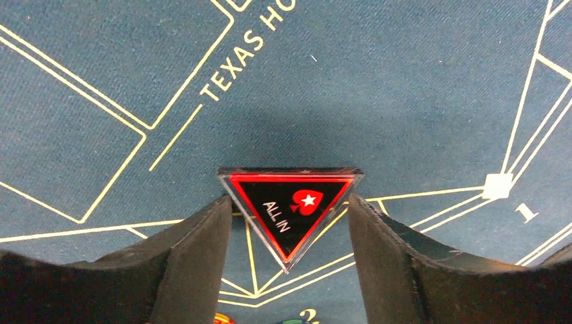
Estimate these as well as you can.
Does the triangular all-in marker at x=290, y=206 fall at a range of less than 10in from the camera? yes
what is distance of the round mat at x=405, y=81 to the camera 5.3in
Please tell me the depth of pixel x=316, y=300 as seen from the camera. 7.4in
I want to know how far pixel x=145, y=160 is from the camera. 5.3in
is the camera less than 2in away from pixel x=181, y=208 no
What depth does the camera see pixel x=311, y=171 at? 5.7in
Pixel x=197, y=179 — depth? 5.6in
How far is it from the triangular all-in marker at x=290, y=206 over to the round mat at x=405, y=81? 3.1in
